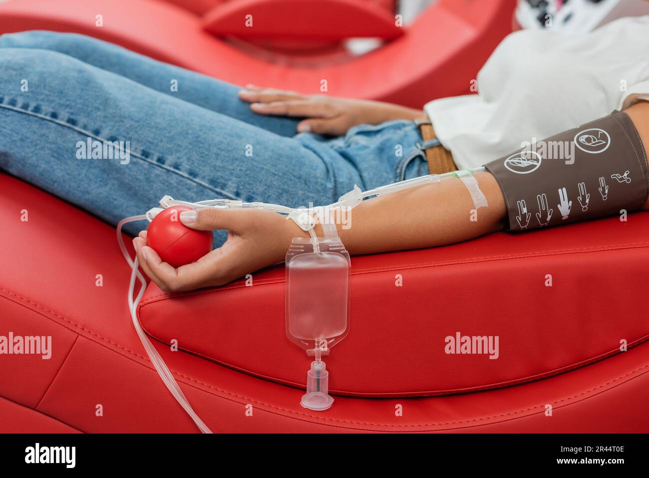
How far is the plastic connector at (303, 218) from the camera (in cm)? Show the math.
Edge pixels: (291, 209), (313, 227)
Physical span: about 3.7 cm
Span in the image = sqrt((313 - 291)^2 + (227 - 209)^2) = 28 px
Focal length: about 580 px
Depth = focal length * physical span / span in the image = 580 * 3.7 / 28 = 76.6 cm
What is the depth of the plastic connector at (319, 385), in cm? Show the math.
Edge pixels: (323, 361), (311, 410)
Physical span: about 6.7 cm
Span in the image = sqrt((323 - 311)^2 + (410 - 361)^2) = 50 px
Depth = focal length * physical span / span in the image = 580 * 6.7 / 50 = 77.7 cm
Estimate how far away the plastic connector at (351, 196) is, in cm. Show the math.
Edge pixels: (335, 208), (359, 187)
Physical span: about 4.2 cm
Span in the image = sqrt((359 - 335)^2 + (208 - 187)^2) = 32 px
Depth = focal length * physical span / span in the image = 580 * 4.2 / 32 = 76.1 cm
